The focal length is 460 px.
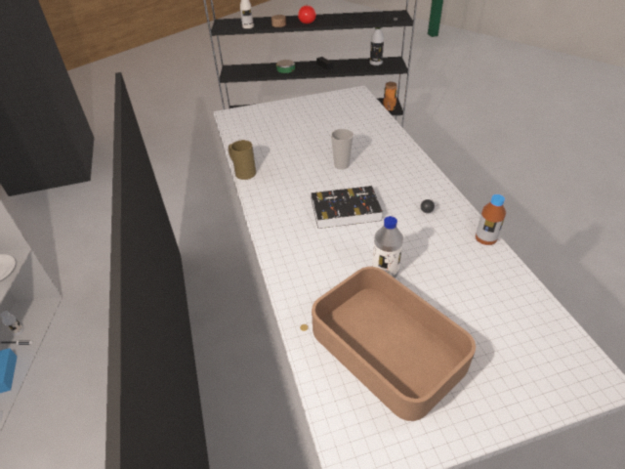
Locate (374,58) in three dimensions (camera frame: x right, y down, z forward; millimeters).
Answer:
(292, -830, 2163)

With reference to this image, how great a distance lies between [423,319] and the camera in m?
1.002

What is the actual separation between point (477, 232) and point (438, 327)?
0.347 metres

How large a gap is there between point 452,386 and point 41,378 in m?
1.586

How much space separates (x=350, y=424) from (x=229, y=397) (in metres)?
0.924

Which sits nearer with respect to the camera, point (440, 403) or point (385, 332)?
point (440, 403)

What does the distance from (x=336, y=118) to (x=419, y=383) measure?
108.0 cm

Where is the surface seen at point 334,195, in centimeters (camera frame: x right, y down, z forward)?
(6.3, -11.1, 131.7)

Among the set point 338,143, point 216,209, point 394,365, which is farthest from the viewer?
point 216,209

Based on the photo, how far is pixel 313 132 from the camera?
1639 millimetres

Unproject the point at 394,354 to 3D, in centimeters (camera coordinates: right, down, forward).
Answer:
(17.1, 25.1, 96.5)

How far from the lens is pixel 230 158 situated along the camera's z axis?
1.471 meters

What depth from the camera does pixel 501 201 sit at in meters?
1.113

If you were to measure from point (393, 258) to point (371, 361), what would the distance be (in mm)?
244

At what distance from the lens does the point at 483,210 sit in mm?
1150

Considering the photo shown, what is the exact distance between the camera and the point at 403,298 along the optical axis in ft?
3.355

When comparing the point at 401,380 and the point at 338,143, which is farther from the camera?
the point at 338,143

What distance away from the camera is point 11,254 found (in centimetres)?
181.8

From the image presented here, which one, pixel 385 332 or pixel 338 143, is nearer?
pixel 385 332

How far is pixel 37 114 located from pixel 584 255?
2.780m

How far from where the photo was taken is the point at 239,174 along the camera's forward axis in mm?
1431

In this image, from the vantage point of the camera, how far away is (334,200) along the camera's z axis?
130.1cm

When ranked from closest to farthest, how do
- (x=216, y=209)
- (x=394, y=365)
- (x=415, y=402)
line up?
(x=415, y=402) < (x=394, y=365) < (x=216, y=209)
